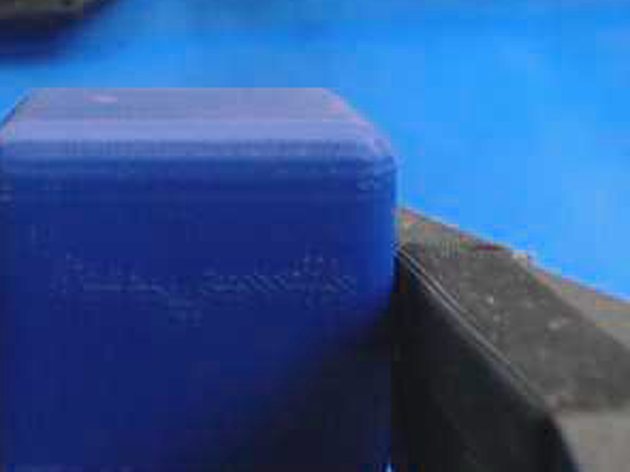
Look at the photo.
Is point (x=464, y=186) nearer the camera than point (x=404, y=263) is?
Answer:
Nope.
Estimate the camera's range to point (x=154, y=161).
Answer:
13.3cm.
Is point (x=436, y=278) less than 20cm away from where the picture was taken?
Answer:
Yep.
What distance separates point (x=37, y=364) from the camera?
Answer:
13.6cm.
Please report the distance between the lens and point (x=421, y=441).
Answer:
14.3cm.
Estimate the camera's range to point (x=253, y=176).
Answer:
13.4cm.
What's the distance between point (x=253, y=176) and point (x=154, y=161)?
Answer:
1.0cm.
